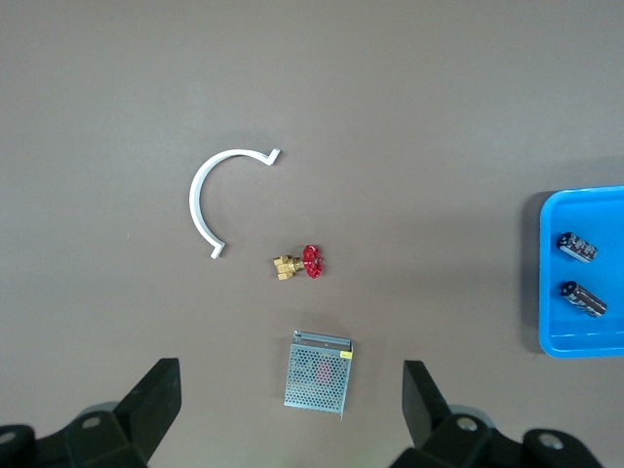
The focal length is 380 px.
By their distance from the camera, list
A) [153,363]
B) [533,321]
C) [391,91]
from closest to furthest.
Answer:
1. [391,91]
2. [533,321]
3. [153,363]

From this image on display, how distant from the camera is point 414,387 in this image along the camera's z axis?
130mm

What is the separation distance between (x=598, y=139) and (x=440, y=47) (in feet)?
0.909

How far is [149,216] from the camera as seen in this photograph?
62.2 centimetres

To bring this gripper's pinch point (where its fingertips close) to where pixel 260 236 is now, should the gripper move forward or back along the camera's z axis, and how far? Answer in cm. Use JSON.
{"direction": "forward", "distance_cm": 45.2}

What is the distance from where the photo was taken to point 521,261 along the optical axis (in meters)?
0.601

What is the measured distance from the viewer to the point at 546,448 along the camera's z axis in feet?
0.304

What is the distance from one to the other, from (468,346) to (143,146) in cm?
62.5

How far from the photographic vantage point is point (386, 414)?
0.653 m

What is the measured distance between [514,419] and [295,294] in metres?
0.433

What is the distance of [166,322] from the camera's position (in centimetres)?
64.9

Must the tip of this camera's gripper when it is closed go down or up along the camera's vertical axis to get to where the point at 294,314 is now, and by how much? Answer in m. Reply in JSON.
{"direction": "down", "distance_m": 0.066}

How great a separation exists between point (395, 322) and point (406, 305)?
0.033 metres

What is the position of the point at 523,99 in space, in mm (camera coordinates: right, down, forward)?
(312, -208, 562)

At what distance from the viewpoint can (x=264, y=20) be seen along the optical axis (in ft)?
1.855

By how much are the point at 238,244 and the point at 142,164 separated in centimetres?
20.1

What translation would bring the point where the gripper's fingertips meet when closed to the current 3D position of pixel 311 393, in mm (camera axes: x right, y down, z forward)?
(4, 194, 457)

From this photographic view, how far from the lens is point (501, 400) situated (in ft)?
2.096

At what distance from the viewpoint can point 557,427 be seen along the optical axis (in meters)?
0.641

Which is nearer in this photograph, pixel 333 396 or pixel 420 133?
pixel 420 133

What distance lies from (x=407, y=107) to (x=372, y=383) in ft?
1.495

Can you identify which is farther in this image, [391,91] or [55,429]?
[55,429]

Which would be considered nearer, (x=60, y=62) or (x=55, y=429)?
(x=60, y=62)

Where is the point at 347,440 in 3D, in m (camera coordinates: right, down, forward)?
(0.057, 0.358, 0.665)

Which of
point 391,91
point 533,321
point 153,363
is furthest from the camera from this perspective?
point 153,363

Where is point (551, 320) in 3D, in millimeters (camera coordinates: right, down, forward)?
(384, 134, 610)

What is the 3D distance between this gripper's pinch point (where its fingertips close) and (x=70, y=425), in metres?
0.084
